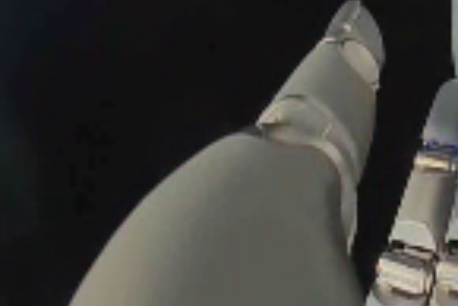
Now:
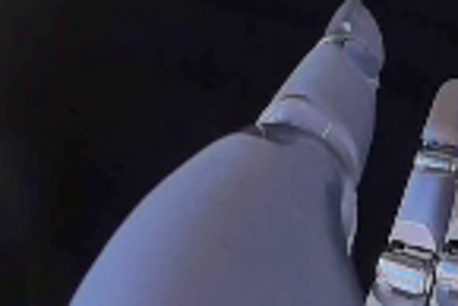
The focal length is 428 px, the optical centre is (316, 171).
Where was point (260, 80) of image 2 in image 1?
[265, 63]
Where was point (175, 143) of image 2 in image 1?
[180, 122]
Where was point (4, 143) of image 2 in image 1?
[11, 117]
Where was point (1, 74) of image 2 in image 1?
[9, 49]
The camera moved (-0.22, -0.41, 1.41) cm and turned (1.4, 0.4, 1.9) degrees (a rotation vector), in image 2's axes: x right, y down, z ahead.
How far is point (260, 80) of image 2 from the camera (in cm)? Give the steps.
In image 1: (265, 63)
Lens distortion: too large to triangulate
Depth ≈ 71.9 cm
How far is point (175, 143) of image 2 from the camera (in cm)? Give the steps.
In image 1: (180, 122)
Lens distortion: too large to triangulate
Depth ≈ 71.0 cm
